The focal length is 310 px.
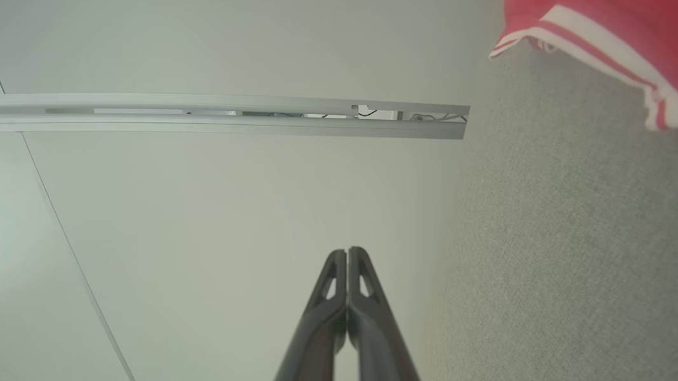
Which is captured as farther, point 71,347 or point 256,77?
point 71,347

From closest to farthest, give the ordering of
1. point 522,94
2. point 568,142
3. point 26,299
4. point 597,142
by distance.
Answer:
point 597,142 < point 568,142 < point 522,94 < point 26,299

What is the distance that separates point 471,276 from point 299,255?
1.884ft

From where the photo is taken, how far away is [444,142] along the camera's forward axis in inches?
27.90

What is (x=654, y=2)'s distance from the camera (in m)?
0.11

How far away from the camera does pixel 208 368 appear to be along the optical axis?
98.9cm

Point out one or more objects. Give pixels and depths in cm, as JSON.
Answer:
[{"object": "garment", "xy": [631, 34], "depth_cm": 12.4}]

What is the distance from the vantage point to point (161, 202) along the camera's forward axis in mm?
776

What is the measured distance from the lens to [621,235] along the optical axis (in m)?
0.15

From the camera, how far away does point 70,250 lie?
32.48 inches

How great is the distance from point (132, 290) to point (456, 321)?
2.986ft

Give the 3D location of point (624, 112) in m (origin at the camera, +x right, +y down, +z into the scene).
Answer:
(0.143, -0.040, 0.157)

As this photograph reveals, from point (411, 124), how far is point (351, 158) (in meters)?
0.15

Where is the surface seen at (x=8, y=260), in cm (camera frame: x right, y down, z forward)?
(-92.2, 19.1, 83.7)

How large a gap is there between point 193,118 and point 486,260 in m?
0.65

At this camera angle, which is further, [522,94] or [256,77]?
[256,77]

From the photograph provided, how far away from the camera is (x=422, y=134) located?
0.70 m

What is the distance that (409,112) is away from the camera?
27.18 inches
